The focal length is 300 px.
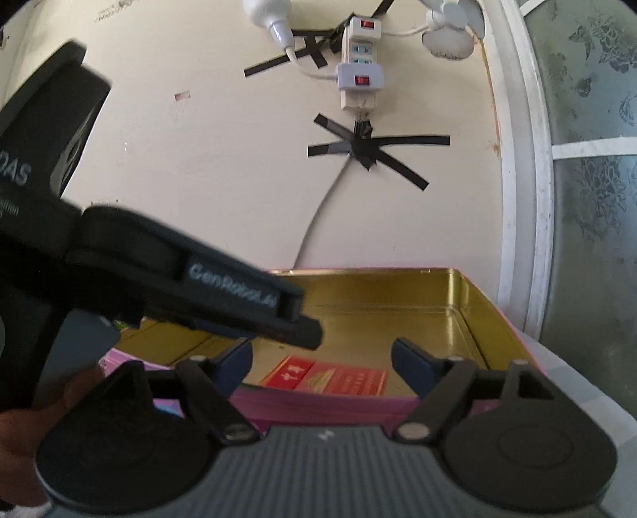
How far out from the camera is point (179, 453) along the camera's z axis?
46mm

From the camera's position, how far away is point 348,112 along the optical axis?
42.0cm

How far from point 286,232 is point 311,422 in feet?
1.222

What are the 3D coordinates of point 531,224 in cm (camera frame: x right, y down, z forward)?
(34.6, -8.8, 41.4)

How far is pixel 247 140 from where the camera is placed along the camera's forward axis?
43.2 cm

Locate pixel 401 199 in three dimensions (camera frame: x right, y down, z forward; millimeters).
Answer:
(119, -122, 454)

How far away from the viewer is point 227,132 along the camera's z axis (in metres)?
0.429

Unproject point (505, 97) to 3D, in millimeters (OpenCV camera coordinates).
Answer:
(302, -302, 371)

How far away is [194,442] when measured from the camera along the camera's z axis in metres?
0.050

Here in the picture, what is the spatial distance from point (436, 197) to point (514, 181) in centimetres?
14.2

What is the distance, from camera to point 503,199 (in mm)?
444

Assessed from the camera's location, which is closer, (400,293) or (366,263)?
(400,293)

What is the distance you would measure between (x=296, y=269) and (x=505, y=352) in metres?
0.351

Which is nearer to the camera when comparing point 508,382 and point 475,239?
point 508,382

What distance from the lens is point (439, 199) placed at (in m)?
0.453

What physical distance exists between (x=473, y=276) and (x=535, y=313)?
0.444 feet

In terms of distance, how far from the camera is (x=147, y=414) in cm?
5.5

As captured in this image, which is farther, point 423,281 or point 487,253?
point 487,253

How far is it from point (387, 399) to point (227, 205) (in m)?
0.420

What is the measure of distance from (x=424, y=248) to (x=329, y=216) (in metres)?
0.165

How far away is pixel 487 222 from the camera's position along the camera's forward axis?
45.9 centimetres
